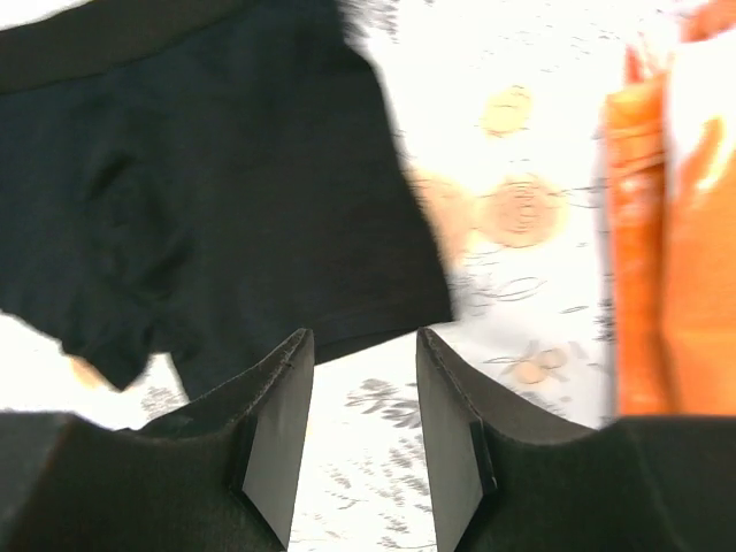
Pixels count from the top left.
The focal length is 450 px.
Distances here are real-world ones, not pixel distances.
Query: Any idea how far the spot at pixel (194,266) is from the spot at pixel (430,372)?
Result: About 0.184 meters.
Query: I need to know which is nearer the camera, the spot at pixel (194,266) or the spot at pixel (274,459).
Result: The spot at pixel (274,459).
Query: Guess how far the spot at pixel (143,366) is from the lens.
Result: About 0.303 meters.
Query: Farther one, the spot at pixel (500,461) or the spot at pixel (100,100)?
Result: The spot at pixel (100,100).
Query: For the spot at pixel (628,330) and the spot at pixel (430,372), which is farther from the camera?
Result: The spot at pixel (628,330).
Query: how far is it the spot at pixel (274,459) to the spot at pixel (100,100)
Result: About 0.256 meters.
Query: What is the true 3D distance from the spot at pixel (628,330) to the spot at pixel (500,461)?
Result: About 0.128 meters.
